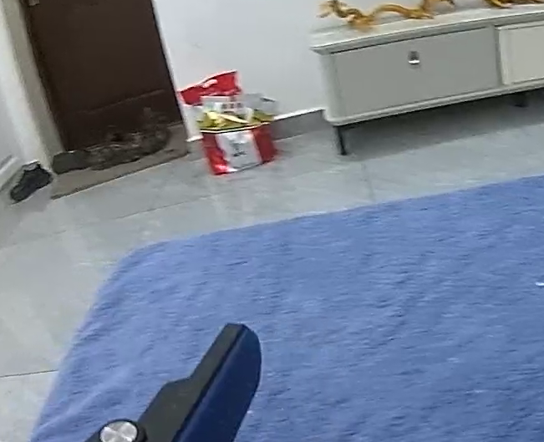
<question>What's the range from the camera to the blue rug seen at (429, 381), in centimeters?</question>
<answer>31 cm from the camera.</answer>
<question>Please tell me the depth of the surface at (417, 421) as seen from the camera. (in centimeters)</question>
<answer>29 cm, roughly.</answer>
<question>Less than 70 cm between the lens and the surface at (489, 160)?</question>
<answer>No.</answer>
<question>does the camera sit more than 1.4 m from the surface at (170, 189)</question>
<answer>Yes.</answer>
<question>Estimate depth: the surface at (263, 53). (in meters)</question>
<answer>It's roughly 1.95 m from the lens.</answer>
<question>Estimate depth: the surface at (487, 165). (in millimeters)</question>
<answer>I'd estimate 1475 mm.</answer>
